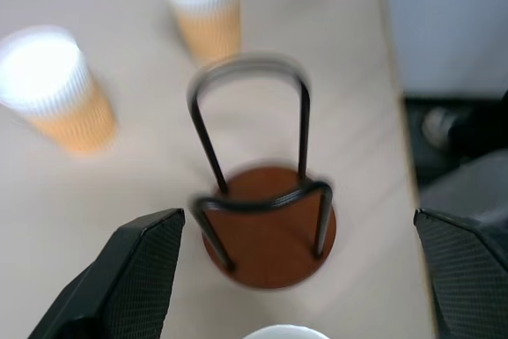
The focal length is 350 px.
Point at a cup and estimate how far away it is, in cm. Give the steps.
Location: (36, 73)
Edges: (30, 122), (80, 53)
Span in the image = sqrt((80 - 30)^2 + (122 - 53)^2) = 85 px
Real span: about 6.5 cm
Depth = focal length * real span / span in the image = 350 * 6.5 / 85 = 26.8 cm
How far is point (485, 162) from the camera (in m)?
0.389
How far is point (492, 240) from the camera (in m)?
0.074
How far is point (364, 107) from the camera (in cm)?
31.5
